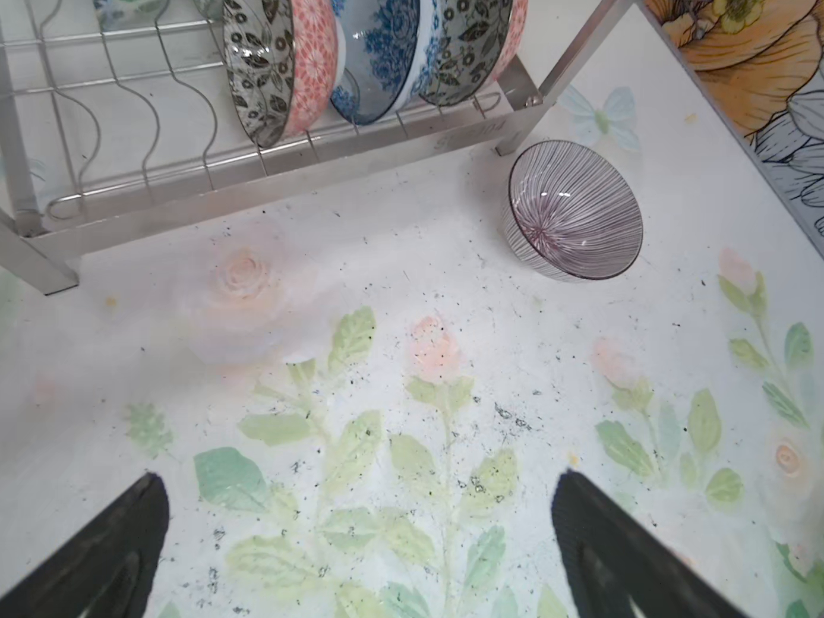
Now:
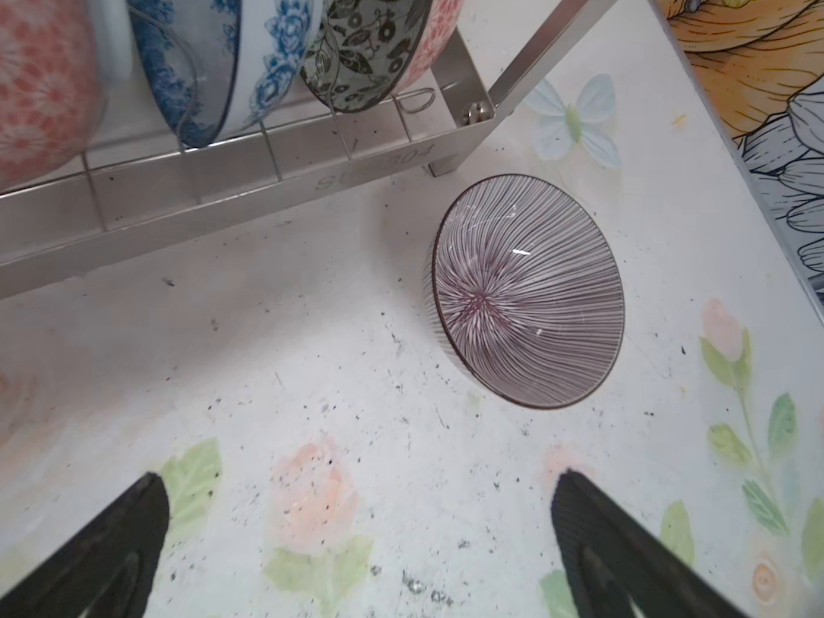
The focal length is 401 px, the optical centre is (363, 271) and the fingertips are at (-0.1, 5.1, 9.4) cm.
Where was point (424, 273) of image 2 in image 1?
[501, 209]
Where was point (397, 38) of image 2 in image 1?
[476, 63]
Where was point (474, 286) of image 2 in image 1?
[533, 223]
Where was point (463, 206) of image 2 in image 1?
[525, 161]
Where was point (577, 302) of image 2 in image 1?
[608, 228]
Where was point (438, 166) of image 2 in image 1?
[502, 148]
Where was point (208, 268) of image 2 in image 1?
[359, 208]
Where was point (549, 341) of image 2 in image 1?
[590, 255]
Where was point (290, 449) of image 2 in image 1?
[416, 318]
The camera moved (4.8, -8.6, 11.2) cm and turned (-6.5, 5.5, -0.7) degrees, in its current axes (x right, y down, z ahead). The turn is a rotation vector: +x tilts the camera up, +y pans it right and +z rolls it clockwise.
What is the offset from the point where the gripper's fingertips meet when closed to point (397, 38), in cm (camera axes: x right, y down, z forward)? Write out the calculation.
Match in image 1: (476, 63)
Lens distortion: small
With the camera's turn undone = (476, 63) rotated by (6.5, -5.5, 0.7) degrees = (445, 8)
Shift in x = 445 - 397 = 48 px
Pixels from centre = 445 - 363 = 82 px
Depth = (focal length * move right - pixels from centre * move ahead) / shift = (401 * 4.8 - 82 * 11.2) / 48 = (1924.8 - 918.4) / 48 = 1006.4 / 48 = 21.0 cm
Right of the camera ~ 1.8 cm
Down from the camera ~ -11.4 cm
Offset = (right, down, depth) - fingertips = (1.8, -11.4, 21.0) - (-0.1, 5.1, 9.4) = (1.9, -16.5, 11.6) cm
Between the fingers? no
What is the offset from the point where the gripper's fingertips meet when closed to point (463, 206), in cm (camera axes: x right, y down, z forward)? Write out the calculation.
Match in image 1: (525, 161)
Lens distortion: small, but non-square pixels can throw off triangulation
Estimated depth ~ 20.4 cm
Right of the camera ~ 5.1 cm
Down from the camera ~ -3.1 cm
Offset = (right, down, depth) - fingertips = (5.1, -3.1, 20.4) - (-0.1, 5.1, 9.4) = (5.2, -8.2, 11.0) cm
Between the fingers? no
